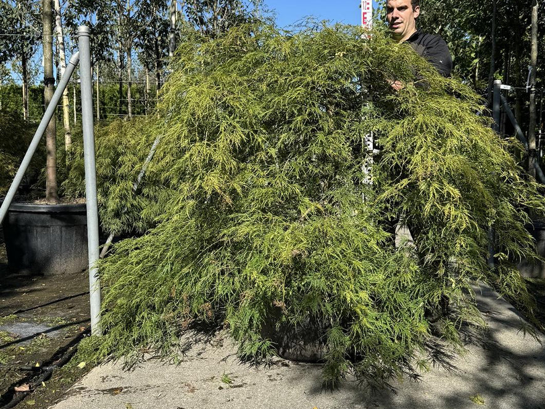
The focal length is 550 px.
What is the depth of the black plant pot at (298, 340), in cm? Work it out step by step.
Opposite edges: (261, 332), (327, 332)
Actual size ~ 37.0 cm
Size in the image = 327 - 261 = 66 px
Distance = focal length * actual size / size in the image = 550 * 37.0 / 66 = 308.3 cm
